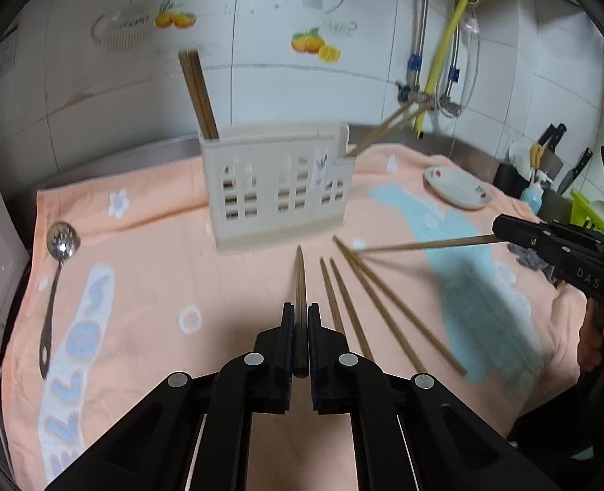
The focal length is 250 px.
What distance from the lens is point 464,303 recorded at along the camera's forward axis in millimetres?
259

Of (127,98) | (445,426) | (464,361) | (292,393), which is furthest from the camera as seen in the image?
(127,98)

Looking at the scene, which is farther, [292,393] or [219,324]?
[219,324]

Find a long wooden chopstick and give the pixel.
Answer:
(300,278)

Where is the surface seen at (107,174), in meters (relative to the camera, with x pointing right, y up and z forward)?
(-0.304, 0.112, 0.285)

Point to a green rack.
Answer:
[587, 214]

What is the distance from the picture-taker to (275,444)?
139 millimetres

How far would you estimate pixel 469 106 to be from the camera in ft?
1.684

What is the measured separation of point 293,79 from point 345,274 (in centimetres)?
33.5

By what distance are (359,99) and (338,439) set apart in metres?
0.538

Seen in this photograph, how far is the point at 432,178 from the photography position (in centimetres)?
53.0

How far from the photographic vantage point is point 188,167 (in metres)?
0.341

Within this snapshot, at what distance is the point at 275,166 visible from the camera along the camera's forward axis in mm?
252

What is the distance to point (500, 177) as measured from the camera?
1.638 ft

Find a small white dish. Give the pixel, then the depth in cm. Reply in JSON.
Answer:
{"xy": [457, 188], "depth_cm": 52.3}

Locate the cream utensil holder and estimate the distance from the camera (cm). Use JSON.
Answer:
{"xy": [277, 188], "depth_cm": 27.1}

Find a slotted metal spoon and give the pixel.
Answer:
(57, 266)

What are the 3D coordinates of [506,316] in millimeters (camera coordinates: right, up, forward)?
(278, -95, 240)

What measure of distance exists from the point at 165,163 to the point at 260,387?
0.369m

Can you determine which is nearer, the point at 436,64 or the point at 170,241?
the point at 170,241

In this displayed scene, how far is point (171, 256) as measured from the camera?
286mm

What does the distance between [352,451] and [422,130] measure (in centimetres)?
67.6
